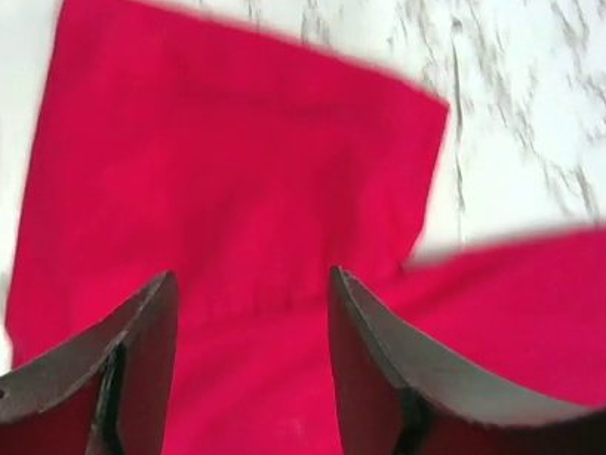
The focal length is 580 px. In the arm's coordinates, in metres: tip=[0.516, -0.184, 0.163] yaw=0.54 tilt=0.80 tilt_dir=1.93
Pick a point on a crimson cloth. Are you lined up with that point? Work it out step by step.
Crimson cloth: at (240, 159)
Spot straight below the gripper: (203, 224)
Offset right in the image ~ 0.019 m
Offset up in the image ~ 0.032 m
Image right, in the arm's axes = (cos(yaw), sin(yaw)) = (cos(0.54), sin(0.54)) = (0.858, 0.514)
Image up, in the arm's axes = (-sin(yaw), cos(yaw)) = (-0.514, 0.858)
Move = offset right * image right + offset up * image up = 0.019 * (0.858, 0.514) + 0.032 * (-0.514, 0.858) = (0.000, 0.037) m
New position = tip + move = (0.516, -0.184) + (0.000, 0.037) = (0.516, -0.147) m
Length of the move = sqrt(0.000**2 + 0.037**2) = 0.037 m
Lined up (within 0.02 m)? 0.037 >= 0.02, so no
